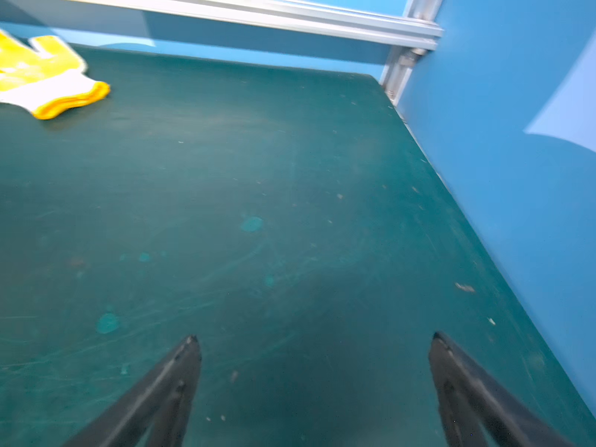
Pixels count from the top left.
From where the picture was taken, the point at (576, 109) is about 21.8 cm away.
The point at (540, 222) and the yellow glove located at (18, 69) sit about 60.1 cm from each other.
Of the two, the yellow glove located at (18, 69) and the point at (544, 170), the farther is the yellow glove located at (18, 69).
Measured from the camera, the point at (540, 222) is 24.6 cm away.
The range from the camera to the point at (492, 220) is 29.4 cm.
The point at (562, 359) sits 22.6 cm from the camera.
